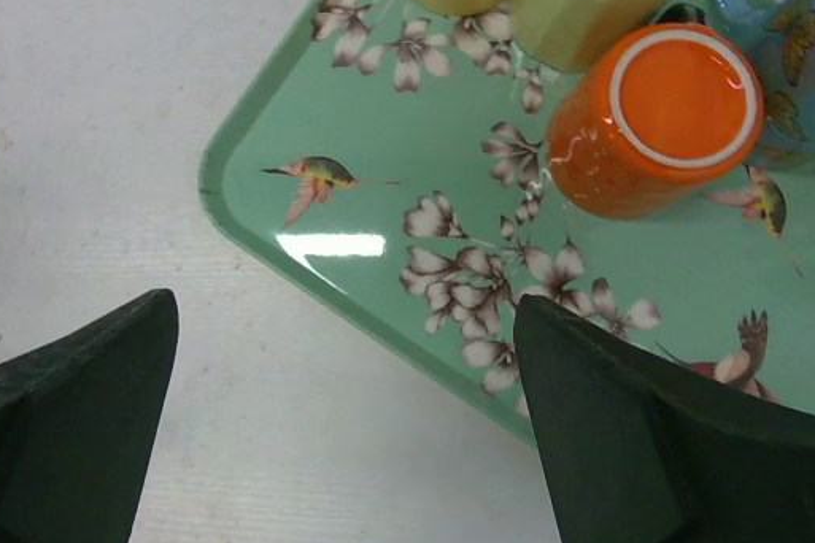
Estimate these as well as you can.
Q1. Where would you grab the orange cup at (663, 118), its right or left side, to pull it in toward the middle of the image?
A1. left

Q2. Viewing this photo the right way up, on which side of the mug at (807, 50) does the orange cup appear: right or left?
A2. left

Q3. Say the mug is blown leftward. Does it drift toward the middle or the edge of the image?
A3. the middle

